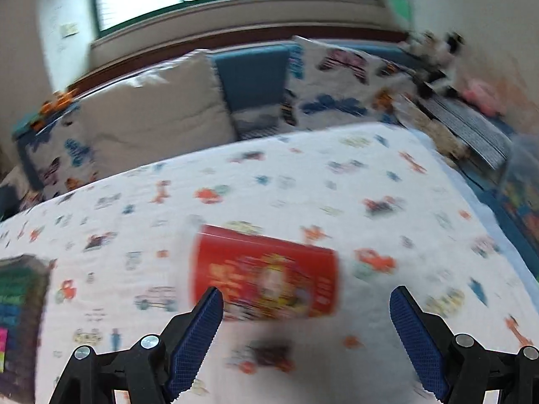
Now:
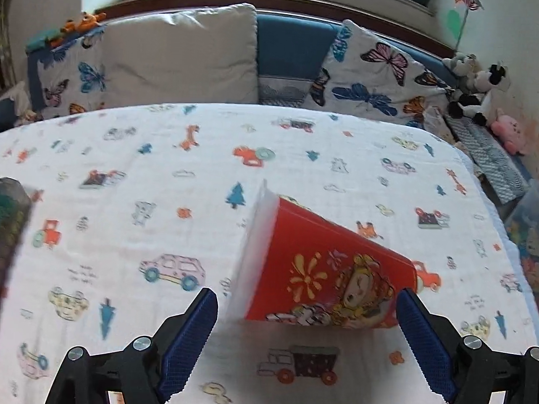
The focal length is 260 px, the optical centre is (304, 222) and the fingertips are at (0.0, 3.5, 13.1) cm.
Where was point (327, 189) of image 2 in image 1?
[274, 206]
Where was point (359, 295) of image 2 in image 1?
[276, 288]
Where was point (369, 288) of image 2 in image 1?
[283, 281]
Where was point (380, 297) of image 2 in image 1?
[296, 287]
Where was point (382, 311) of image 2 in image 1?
[306, 299]
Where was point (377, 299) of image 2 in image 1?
[294, 289]
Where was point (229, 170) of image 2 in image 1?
[194, 211]
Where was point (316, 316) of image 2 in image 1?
[248, 311]
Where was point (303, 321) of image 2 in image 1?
[241, 316]
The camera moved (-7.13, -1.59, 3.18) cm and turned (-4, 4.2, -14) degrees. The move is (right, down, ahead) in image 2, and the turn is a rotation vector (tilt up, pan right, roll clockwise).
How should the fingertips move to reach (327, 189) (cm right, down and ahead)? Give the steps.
In image 1: (274, 206)
Lens distortion: small
Corrected for the turn = (274, 206) rotated by (4, -4.2, 14) degrees = (261, 178)
Shift in x = 261 - 327 = -66 px
Pixels from centre = 261 - 304 = -43 px
Depth = (focal length * move right - pixels from centre * move ahead) / shift = (260 * (-7.13) - (-43) * 3.18) / (-66) = (-1853.8 - (-136.74)) / (-66) = -1717.06 / (-66) = 26.0 cm
Right of the camera = (x - centre x) * depth / focal length = (327 - 304) * 26.0 / 260 = 2.3 cm
Down from the camera = (y - centre y) * depth / focal length = (189 - 222) * 26.0 / 260 = -3.3 cm
Offset = (right, down, depth) - fingertips = (2.3, -3.3, 26.0) - (0.0, 3.5, 13.1) = (2.3, -6.8, 12.9) cm
Would the fingertips close on that exact spot? no
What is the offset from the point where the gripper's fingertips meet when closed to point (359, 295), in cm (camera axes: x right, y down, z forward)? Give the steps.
In image 1: (276, 288)
Lens distortion: small
Corrected for the turn = (276, 288) rotated by (4, -4.2, 14) degrees = (244, 259)
Shift in x = 244 - 359 = -115 px
Pixels from centre = 244 - 304 = -60 px
Depth = (focal length * move right - pixels from centre * move ahead) / shift = (260 * (-7.13) - (-60) * 3.18) / (-115) = (-1853.8 - (-190.8)) / (-115) = -1663 / (-115) = 14.5 cm
Right of the camera ~ 3.2 cm
Down from the camera ~ 4.2 cm
Offset = (right, down, depth) - fingertips = (3.2, 4.2, 14.5) - (0.0, 3.5, 13.1) = (3.2, 0.7, 1.4) cm
Would the fingertips close on that exact spot? maybe
